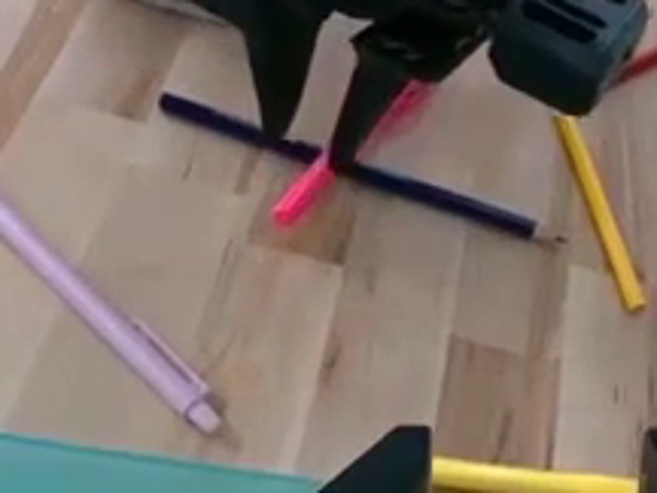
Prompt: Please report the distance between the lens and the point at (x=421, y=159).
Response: Maybe 42.0 cm.

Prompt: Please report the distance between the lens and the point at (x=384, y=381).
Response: Maybe 34.9 cm.

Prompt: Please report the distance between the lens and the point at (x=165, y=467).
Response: Maybe 26.3 cm.

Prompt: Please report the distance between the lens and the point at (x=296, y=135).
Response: Maybe 41.7 cm.

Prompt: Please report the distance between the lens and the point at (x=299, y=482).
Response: Maybe 26.5 cm.

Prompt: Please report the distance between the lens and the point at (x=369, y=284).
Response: Maybe 37.5 cm.

